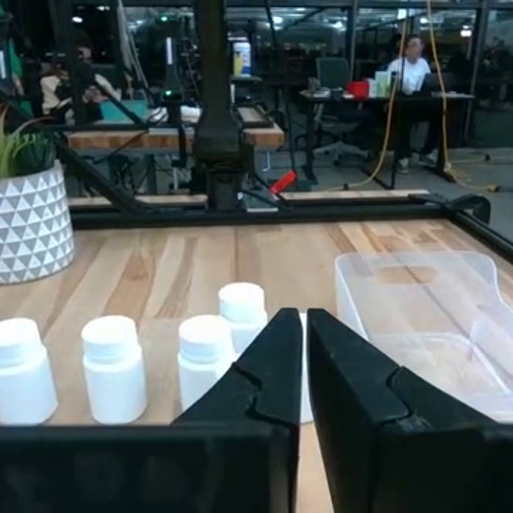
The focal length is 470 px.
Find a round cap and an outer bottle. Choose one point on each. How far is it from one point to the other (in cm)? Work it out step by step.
Round cap: pixel (9, 339), depth ≈ 30.7 cm
Outer bottle: pixel (114, 361), depth ≈ 31.2 cm
Difference across the image ≈ 7.1 cm
Depth difference = 31.2 - 30.7 = 0.5 cm
Total distance = √(difference across the image² + depth difference²) = √(7.1² + 0.5²) = 7.1 cm
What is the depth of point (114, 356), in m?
0.311
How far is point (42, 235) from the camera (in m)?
0.551
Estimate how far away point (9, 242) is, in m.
0.529
